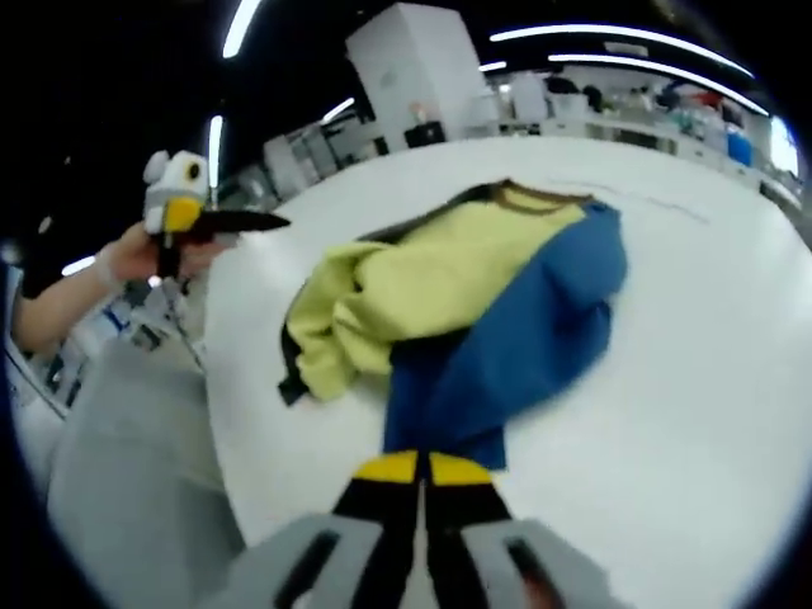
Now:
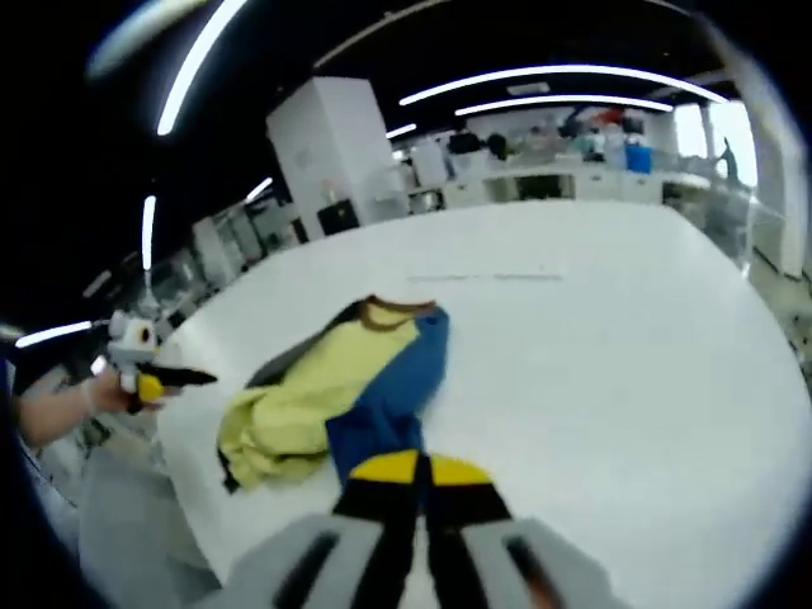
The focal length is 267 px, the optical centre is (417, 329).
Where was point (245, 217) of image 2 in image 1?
[321, 137]
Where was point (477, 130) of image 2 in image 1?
[573, 77]
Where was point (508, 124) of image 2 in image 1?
[604, 80]
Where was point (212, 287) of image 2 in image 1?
[283, 200]
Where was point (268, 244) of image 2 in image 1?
[344, 163]
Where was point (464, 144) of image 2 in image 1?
[562, 87]
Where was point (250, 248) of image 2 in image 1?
[325, 166]
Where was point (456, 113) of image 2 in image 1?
[549, 58]
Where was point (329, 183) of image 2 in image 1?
[417, 104]
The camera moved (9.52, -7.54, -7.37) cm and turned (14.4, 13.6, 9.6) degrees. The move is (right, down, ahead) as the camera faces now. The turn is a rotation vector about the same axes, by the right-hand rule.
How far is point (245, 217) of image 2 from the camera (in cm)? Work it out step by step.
Match in image 1: (321, 137)
Lens distortion: too large to triangulate
Depth by eye ≈ 468.7 cm
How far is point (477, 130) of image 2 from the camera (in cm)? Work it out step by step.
Match in image 1: (573, 77)
Lens distortion: too large to triangulate
Depth by eye ≈ 457.7 cm
